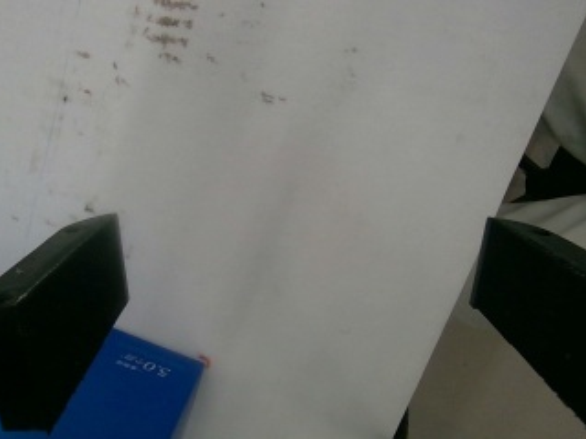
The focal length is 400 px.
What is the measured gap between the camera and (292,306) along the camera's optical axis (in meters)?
0.28

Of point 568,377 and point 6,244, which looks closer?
point 568,377

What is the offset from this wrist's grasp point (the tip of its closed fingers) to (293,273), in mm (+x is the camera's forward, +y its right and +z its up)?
(157, 0, -29)

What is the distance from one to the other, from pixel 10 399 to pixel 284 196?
0.21 metres

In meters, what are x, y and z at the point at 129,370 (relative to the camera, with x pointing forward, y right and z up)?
(0.244, -0.105, -0.096)

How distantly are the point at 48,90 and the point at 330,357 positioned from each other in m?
0.27

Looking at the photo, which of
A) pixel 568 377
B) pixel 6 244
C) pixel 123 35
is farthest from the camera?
pixel 6 244

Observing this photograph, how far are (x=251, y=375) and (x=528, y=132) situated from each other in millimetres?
242

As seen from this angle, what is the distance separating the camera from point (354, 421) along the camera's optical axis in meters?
0.29

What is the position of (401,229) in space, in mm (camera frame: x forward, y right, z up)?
(266, 70, -7)

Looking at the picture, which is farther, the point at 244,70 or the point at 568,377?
the point at 244,70

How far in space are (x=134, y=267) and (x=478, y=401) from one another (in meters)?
0.97

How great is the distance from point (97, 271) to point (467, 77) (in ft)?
0.81

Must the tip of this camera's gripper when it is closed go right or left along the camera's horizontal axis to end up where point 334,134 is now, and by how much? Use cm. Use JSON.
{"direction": "right", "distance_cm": 2.6}

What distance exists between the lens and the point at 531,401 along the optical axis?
965mm

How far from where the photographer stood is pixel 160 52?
0.25 m

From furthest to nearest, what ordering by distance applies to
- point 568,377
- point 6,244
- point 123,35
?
1. point 6,244
2. point 123,35
3. point 568,377

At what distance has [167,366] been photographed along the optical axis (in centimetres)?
26.1

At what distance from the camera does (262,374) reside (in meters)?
0.28

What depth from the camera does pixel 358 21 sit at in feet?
0.81

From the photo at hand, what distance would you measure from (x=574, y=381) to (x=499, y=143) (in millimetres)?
216

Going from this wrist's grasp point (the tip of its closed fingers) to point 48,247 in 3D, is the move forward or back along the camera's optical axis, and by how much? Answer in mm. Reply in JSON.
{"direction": "back", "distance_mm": 36}

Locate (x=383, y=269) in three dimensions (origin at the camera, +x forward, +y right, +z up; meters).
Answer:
(0.271, 0.059, -0.034)

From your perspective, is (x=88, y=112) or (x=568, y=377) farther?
(x=88, y=112)

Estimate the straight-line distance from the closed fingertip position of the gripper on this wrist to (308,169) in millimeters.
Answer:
153

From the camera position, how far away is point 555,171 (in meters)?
0.53

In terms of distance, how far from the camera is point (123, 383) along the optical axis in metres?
0.23
